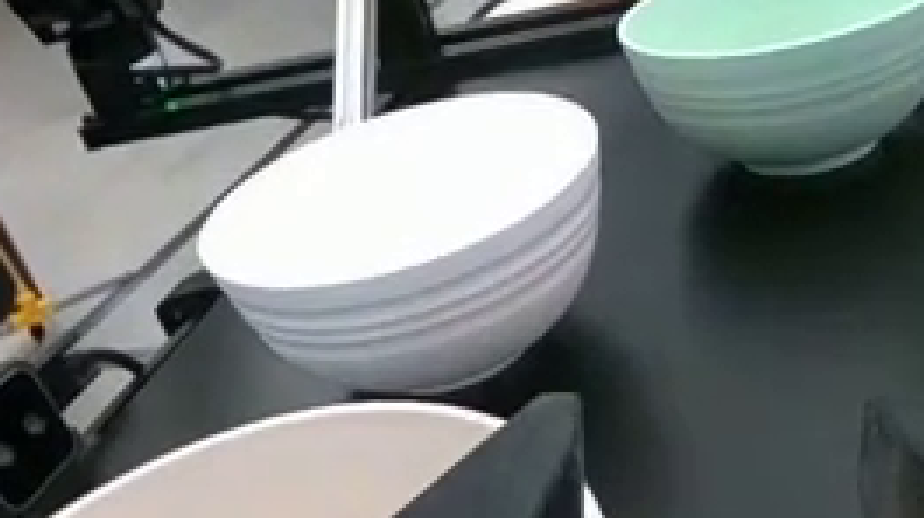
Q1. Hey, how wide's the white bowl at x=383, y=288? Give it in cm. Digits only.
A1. 12.8

